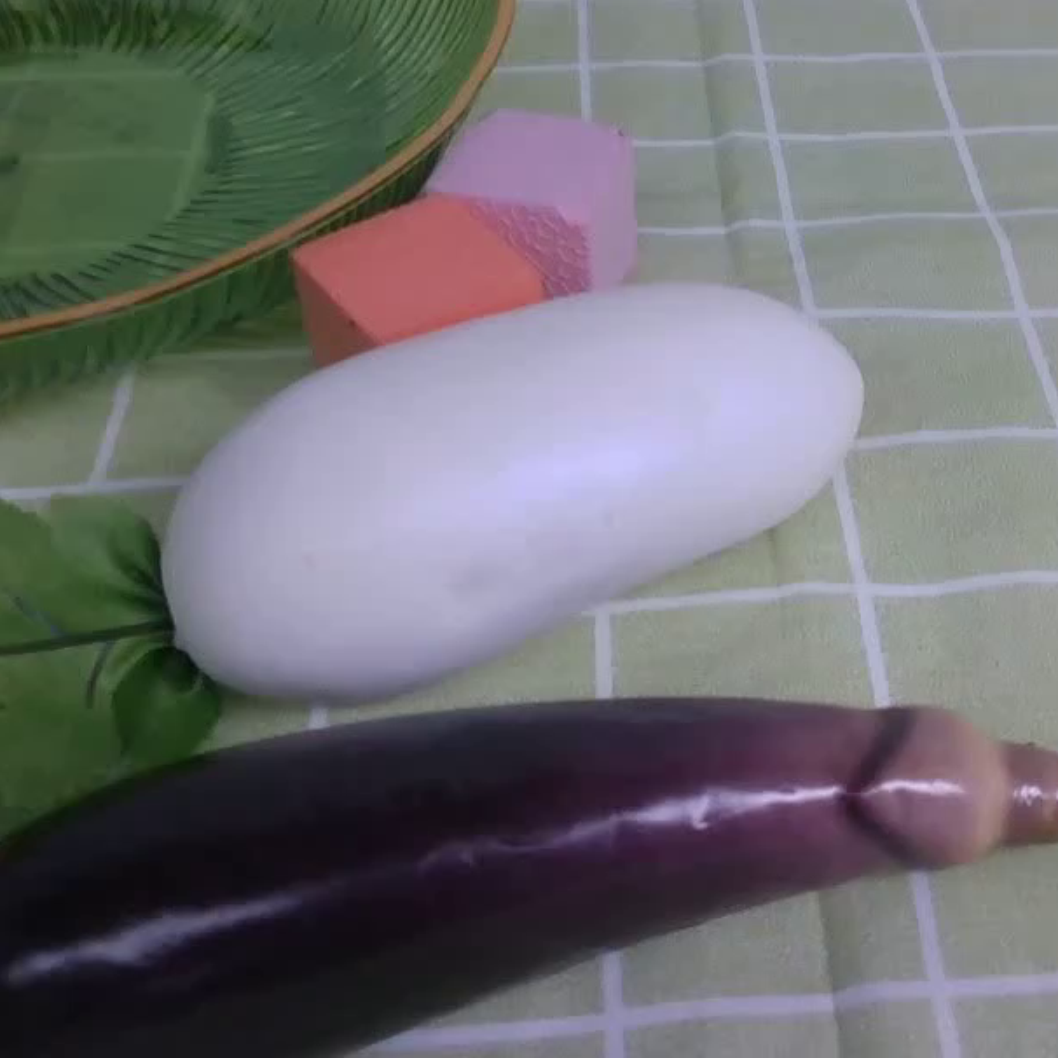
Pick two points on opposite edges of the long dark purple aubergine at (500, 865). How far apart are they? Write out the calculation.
Actual span: about 3.9 cm
Opposite edges: (468, 710), (524, 980)
Apparent span = sqrt((524 - 468)^2 + (980 - 710)^2) = 276 px
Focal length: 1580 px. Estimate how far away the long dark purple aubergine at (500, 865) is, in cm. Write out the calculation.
Distance = focal length * actual span / apparent span = 1580 * 3.9 / 276 = 22.3 cm
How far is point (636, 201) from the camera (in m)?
0.38
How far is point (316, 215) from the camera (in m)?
0.31
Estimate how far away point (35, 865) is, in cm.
20.3
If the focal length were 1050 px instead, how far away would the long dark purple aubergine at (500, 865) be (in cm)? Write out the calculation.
Distance = focal length * actual span / apparent span = 1050 * 3.9 / 276 = 14.8 cm
